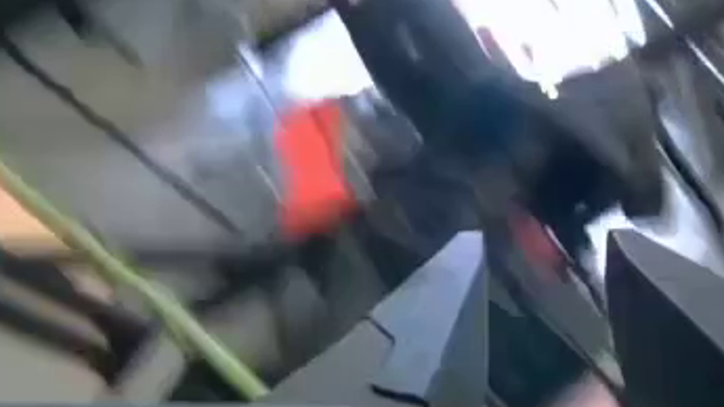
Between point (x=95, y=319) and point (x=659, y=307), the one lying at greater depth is point (x=95, y=319).
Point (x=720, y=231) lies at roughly four hundred ninety centimetres from the camera.
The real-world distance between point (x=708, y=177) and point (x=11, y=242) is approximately five hundred twenty-five centimetres.
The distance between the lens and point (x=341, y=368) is seven centimetres.
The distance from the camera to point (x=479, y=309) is nine centimetres.
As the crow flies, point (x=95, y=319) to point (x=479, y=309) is seventy-nine centimetres.
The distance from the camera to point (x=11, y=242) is seventy-six centimetres.
